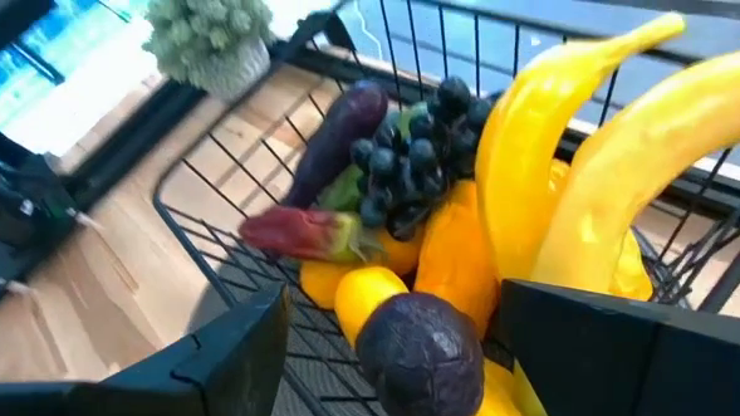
Prompt: What is the depth value of the plum seen at <422, 358> (centimetres)? Digits only.
Response: 16.4

Prompt: Is the plum seen at <422, 358> on the left or right of the gripper as seen in the photo?
Response: right

